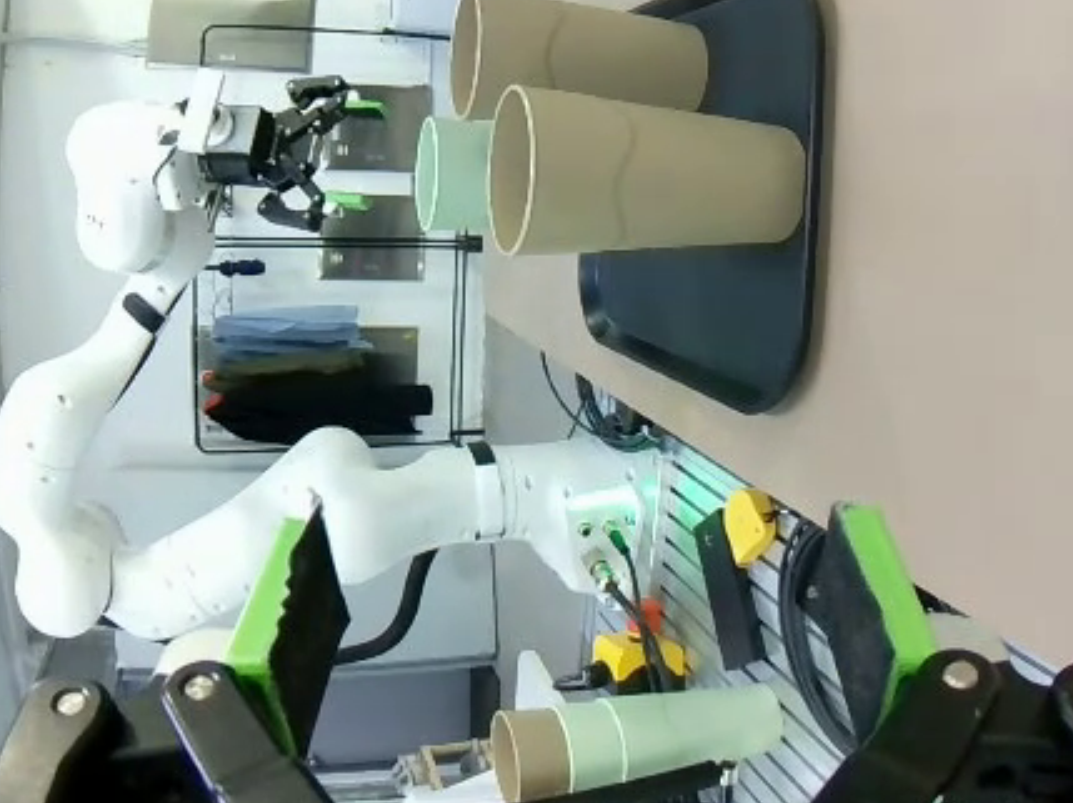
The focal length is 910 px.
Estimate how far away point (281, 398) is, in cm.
405.9
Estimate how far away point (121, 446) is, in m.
4.05
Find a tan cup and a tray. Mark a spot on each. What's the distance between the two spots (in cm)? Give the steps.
Tan cup: at (513, 36), depth ≈ 55.1 cm
Tray: at (719, 318), depth ≈ 56.8 cm
Gap in the image plane ≈ 21.7 cm
Depth gap = 56.8 − 55.1 = 1.7 cm
Total distance = √(gap in the image plane² + depth gap²) = √(21.7² + 1.7²) = 21.8 cm
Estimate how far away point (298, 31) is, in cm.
420.3
